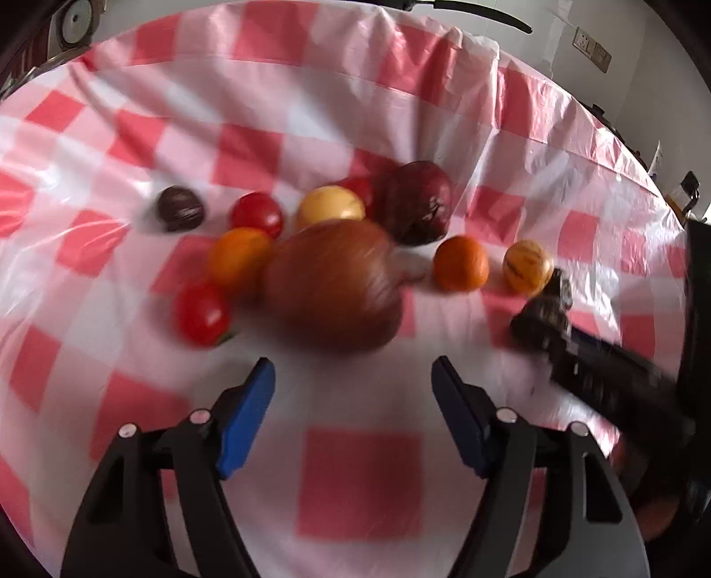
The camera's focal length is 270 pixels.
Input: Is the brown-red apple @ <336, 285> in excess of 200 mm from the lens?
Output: no
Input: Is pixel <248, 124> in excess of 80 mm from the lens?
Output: yes
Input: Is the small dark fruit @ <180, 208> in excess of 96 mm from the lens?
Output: yes
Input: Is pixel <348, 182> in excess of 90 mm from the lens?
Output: yes
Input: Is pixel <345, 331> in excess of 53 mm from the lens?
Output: yes
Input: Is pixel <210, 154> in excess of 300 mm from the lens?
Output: no
